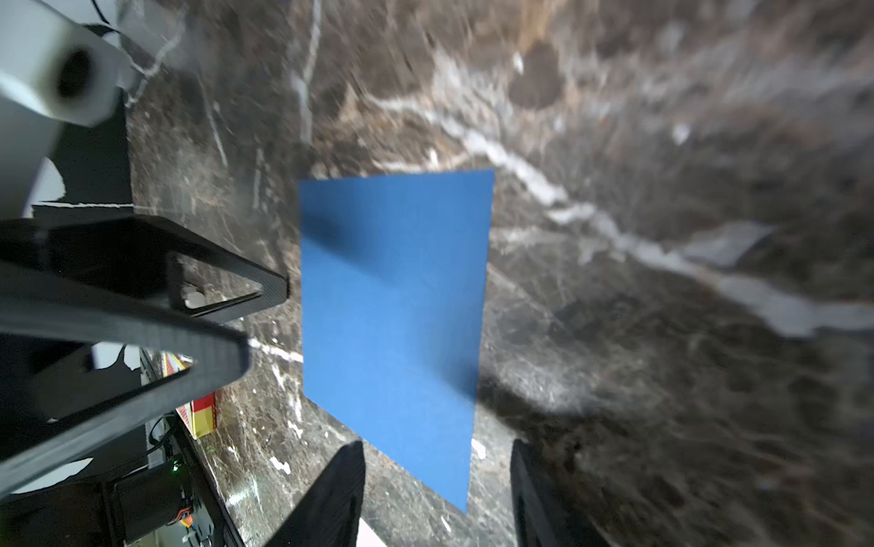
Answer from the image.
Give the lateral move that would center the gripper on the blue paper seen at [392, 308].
Probably 18 millimetres left.
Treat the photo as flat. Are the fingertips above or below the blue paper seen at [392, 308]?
In the photo, the fingertips are below the blue paper seen at [392, 308].
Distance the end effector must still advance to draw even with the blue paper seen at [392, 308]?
The blue paper seen at [392, 308] is 51 millimetres ahead.
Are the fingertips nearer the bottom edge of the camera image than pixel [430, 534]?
No.
